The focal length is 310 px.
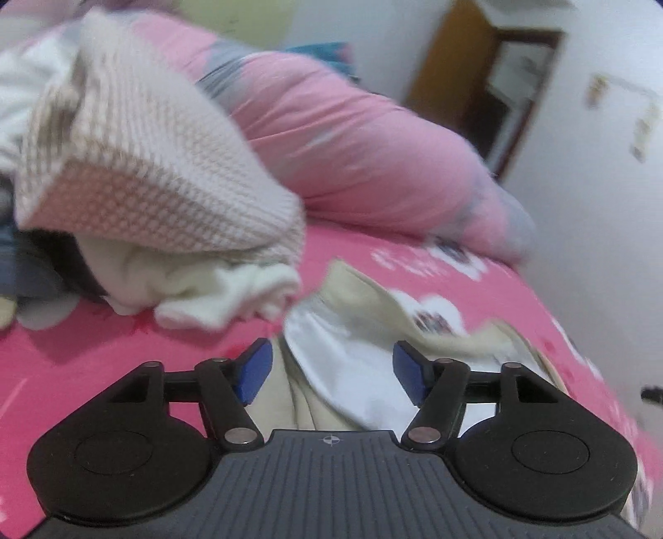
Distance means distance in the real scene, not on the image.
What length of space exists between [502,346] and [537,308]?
0.443 m

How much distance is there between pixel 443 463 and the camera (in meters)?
0.052

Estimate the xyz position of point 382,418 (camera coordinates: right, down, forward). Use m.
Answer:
(0.054, 0.160, 0.318)

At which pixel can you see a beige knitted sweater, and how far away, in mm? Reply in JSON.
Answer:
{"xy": [158, 166], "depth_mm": 194}

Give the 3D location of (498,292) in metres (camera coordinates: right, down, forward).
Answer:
(0.444, 0.049, 0.755)

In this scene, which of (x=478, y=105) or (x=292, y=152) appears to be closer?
(x=292, y=152)

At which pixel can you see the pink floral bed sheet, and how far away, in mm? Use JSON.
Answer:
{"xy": [124, 344], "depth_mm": 274}

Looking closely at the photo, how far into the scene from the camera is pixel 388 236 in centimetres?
72.0

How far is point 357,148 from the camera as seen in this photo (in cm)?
50.3

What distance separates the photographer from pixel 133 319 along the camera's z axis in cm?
30.3

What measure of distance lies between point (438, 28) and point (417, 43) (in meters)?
0.299

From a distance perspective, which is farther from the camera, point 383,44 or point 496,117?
point 496,117

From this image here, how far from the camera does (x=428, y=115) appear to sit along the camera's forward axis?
6.913 feet

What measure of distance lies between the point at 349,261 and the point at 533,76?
241.8cm

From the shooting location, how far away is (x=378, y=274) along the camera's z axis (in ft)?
1.880

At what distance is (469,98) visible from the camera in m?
2.224

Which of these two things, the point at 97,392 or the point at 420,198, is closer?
the point at 97,392

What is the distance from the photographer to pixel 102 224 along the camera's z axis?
0.647 ft

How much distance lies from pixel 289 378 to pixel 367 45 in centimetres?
240.5
